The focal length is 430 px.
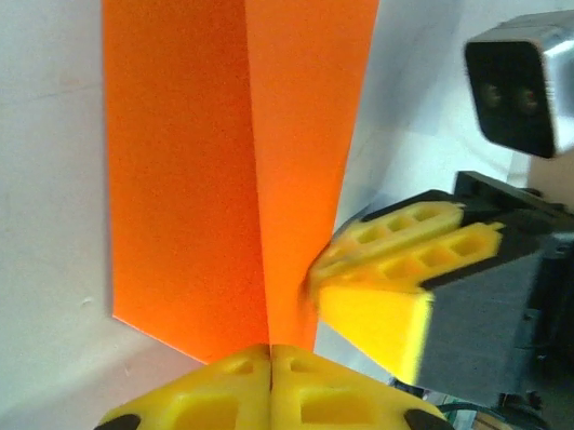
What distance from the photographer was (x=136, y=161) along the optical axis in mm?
82

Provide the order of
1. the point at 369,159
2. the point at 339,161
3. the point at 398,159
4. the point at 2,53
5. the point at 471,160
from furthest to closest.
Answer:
1. the point at 471,160
2. the point at 398,159
3. the point at 369,159
4. the point at 339,161
5. the point at 2,53

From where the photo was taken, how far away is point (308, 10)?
115mm

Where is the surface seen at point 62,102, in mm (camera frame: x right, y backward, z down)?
(-38, -70, -19)

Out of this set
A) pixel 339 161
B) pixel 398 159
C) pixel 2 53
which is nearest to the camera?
pixel 2 53

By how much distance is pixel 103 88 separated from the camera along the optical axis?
7.5 centimetres

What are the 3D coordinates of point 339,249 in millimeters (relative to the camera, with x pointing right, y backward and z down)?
(20, -166, 13)

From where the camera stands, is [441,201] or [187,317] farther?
[441,201]

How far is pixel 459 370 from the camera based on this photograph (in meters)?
0.141

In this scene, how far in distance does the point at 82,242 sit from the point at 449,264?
10.8 cm

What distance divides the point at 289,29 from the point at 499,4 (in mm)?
248

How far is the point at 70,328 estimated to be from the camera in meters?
0.085

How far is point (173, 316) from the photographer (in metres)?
0.098

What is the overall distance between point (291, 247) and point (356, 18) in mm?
79

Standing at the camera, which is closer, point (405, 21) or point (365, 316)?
point (365, 316)

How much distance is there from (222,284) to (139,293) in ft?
0.062

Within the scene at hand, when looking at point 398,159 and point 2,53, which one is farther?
point 398,159

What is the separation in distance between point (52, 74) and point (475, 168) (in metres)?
0.377

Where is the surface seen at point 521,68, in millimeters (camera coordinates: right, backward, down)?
(78, -143, -48)

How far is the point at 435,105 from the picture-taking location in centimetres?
23.9

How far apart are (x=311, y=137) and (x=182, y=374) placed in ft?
0.268

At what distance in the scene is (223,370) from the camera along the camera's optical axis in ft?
0.256

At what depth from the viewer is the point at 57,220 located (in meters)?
0.076
